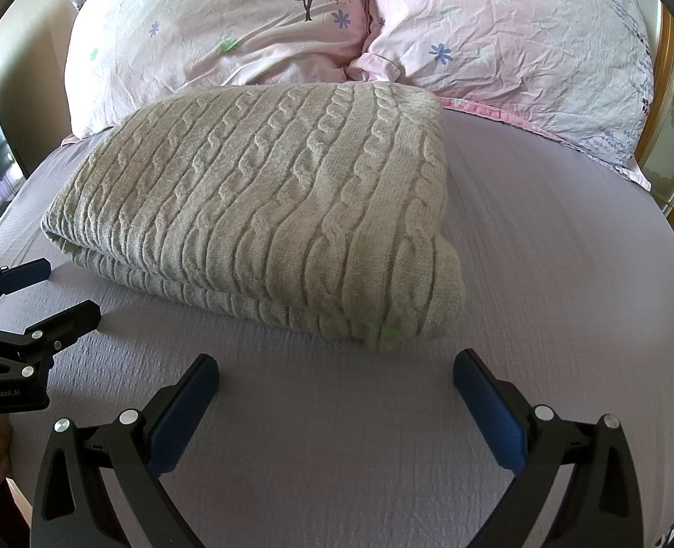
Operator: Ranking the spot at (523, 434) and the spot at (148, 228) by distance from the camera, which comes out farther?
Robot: The spot at (148, 228).
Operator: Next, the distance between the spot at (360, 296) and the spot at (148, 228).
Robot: 9.5 cm.
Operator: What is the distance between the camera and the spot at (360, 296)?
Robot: 8.5 cm.
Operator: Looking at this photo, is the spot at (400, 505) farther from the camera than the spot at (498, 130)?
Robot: No.
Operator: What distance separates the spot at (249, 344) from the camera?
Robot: 11.9 cm.
